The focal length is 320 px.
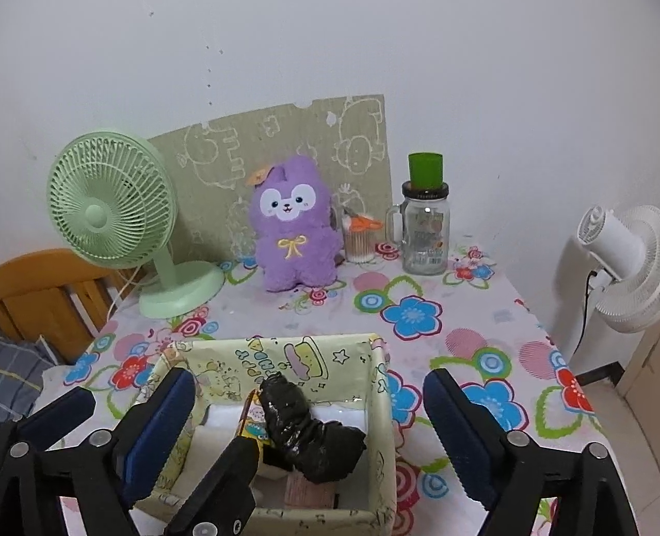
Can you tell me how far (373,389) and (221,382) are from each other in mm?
151

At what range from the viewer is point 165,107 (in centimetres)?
47.9

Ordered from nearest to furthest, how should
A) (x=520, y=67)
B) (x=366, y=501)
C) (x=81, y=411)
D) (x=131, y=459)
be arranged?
(x=131, y=459), (x=81, y=411), (x=366, y=501), (x=520, y=67)

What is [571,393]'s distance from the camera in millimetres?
254

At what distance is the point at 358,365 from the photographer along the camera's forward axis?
262mm

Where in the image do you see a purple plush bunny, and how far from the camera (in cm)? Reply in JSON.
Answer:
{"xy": [295, 224], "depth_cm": 48.1}

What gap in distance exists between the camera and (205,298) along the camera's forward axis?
1.661 feet

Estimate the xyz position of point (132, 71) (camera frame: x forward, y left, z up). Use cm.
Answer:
(43.1, 36.4, 38.2)

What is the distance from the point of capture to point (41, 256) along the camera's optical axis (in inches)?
22.53

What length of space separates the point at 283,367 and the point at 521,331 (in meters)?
0.304

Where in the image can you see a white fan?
(631,268)

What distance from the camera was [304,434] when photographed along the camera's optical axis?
0.221 metres

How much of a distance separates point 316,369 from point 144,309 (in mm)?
391

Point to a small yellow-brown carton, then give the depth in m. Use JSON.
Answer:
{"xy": [254, 420], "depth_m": 0.235}

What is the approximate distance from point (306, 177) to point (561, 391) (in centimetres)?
47.8

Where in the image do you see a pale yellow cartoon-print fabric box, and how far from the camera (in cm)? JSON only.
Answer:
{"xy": [381, 428], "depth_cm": 17.7}

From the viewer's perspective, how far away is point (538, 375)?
0.288 m

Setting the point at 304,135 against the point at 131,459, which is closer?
the point at 131,459

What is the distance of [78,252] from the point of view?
38.3cm

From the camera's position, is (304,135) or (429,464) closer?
(429,464)

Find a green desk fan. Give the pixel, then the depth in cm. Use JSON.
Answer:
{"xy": [115, 211], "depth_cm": 34.3}

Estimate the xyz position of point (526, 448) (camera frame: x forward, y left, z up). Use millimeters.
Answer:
(64, -54, -47)
